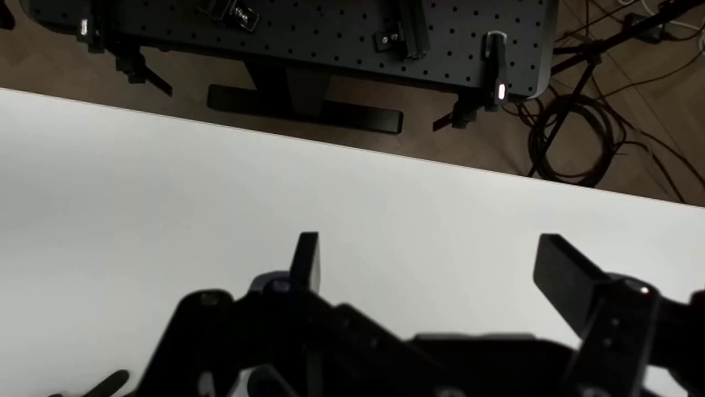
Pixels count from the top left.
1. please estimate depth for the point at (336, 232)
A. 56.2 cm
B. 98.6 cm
A
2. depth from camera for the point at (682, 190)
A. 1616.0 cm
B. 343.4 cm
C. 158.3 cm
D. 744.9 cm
C
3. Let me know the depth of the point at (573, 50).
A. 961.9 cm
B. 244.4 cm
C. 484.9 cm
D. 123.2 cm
D
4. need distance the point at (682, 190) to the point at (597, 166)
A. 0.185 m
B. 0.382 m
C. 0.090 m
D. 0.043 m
B
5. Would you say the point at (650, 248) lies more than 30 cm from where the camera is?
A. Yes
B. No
A
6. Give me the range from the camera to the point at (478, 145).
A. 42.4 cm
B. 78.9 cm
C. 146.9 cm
C
